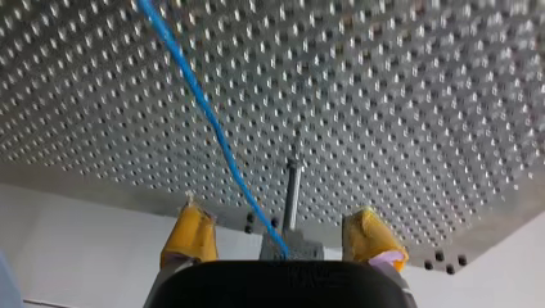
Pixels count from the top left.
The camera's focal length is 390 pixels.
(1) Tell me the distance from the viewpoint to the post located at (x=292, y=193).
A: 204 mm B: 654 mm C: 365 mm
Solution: C
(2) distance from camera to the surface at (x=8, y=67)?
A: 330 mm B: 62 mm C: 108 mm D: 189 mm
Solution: A
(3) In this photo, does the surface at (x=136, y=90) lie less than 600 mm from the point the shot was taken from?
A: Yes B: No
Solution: A
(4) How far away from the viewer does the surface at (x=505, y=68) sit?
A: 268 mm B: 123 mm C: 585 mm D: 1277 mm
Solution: A
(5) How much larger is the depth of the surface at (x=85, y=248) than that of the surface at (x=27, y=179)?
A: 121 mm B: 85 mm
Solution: A
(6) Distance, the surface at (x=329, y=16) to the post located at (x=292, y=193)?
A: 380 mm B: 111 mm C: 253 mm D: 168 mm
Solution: D
